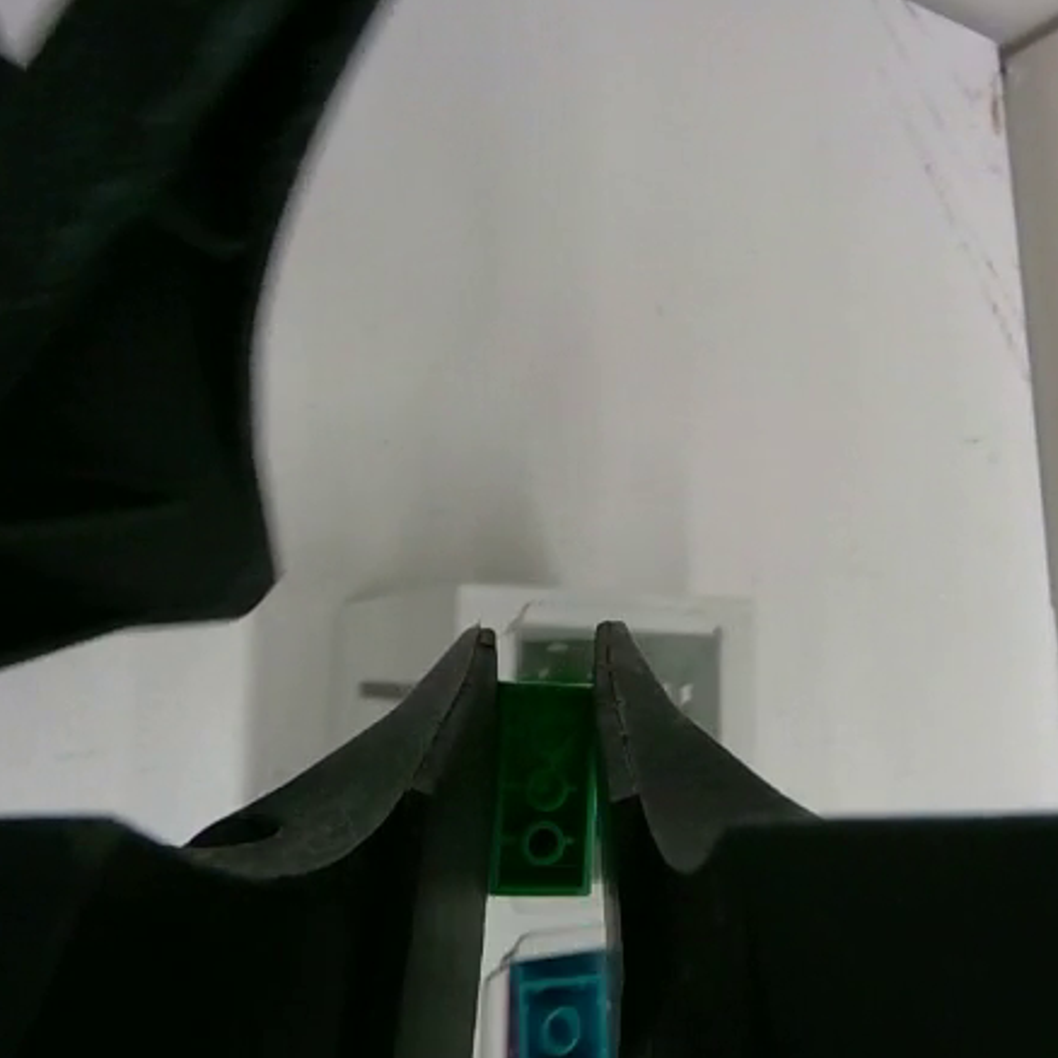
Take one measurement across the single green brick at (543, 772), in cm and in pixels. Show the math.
Actual span ≈ 3.1 cm
Edge pixels: (543, 684), (543, 894)
Span in pixels = 894 − 684 = 210 px
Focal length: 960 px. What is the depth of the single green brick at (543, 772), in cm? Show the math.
Depth = focal length × actual span ÷ span in pixels = 960 × 3.1 ÷ 210 = 14.2 cm
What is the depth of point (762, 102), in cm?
53.7
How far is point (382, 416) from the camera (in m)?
0.401
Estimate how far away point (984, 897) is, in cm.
3.2
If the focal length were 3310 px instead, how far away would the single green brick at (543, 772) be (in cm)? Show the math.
Depth = focal length × actual span ÷ span in pixels = 3310 × 3.1 ÷ 210 = 48.9 cm
